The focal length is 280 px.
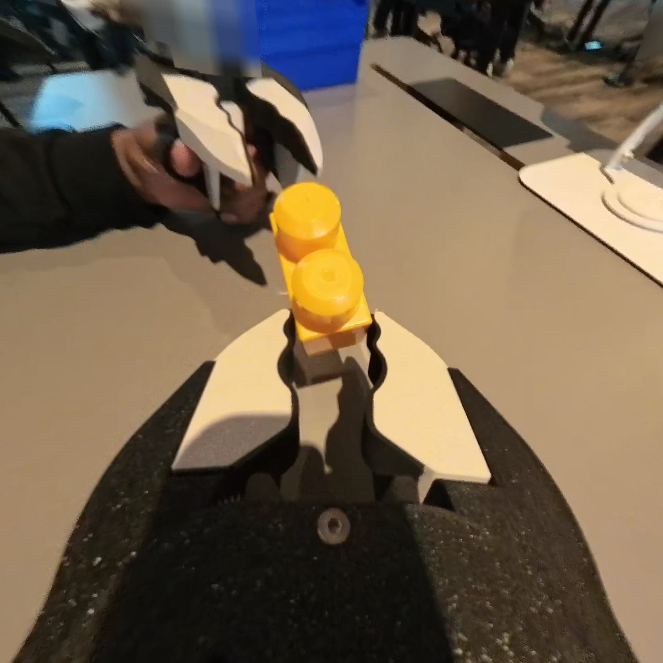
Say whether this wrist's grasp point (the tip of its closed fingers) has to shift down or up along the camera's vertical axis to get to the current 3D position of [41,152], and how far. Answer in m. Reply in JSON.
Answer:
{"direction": "up", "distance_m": 0.135}

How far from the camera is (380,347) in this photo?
9.8 cm

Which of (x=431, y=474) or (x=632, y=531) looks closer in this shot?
(x=431, y=474)

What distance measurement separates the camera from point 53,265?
255 millimetres

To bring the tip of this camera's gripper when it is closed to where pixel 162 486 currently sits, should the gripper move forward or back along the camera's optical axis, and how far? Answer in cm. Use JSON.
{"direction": "back", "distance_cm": 8.6}

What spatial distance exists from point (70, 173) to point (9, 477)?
0.231 m

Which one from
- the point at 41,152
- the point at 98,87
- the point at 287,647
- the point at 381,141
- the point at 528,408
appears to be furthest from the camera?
the point at 98,87

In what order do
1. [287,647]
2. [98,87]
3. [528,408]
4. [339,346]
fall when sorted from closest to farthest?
1. [287,647]
2. [339,346]
3. [528,408]
4. [98,87]

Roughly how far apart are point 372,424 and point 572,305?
254mm

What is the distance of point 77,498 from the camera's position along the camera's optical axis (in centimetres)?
15.7

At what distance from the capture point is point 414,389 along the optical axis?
0.266 ft

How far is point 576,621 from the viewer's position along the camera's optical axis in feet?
0.135

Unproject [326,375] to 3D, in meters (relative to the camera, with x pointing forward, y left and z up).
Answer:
(0.198, 0.003, -0.031)

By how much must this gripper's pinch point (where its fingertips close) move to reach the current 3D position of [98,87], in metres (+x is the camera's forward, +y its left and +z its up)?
(0.344, 0.407, 0.416)

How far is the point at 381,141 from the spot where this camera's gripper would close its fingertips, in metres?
0.357

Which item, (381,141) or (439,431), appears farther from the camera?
(381,141)

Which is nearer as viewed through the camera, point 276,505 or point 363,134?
point 276,505

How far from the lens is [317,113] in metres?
0.434

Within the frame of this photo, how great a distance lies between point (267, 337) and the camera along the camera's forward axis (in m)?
0.103

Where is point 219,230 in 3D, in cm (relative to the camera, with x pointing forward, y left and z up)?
(28.4, 11.4, 10.3)

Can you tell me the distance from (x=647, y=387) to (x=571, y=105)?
11.501ft

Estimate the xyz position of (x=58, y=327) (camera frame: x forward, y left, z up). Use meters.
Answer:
(0.219, 0.215, 0.003)

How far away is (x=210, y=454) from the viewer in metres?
0.064

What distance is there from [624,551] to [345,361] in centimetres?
18.1

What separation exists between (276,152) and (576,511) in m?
0.297

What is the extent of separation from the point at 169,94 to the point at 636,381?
1.151ft

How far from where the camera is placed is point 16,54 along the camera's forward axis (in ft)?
1.200
